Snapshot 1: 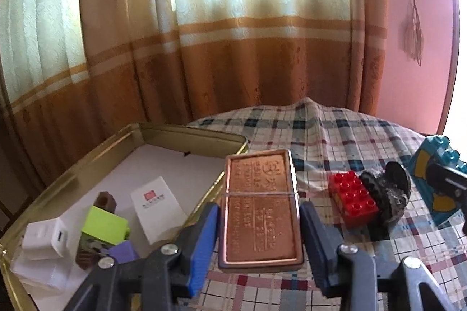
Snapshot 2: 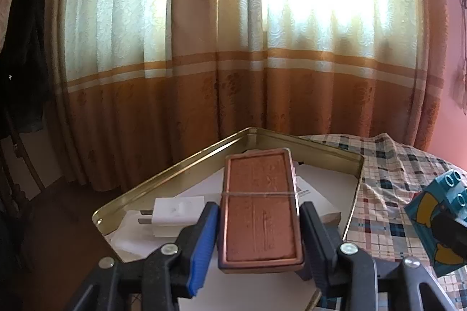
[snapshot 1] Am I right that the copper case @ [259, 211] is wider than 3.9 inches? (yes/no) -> no
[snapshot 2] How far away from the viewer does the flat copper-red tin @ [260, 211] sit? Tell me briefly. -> Estimated at 4.4 inches.
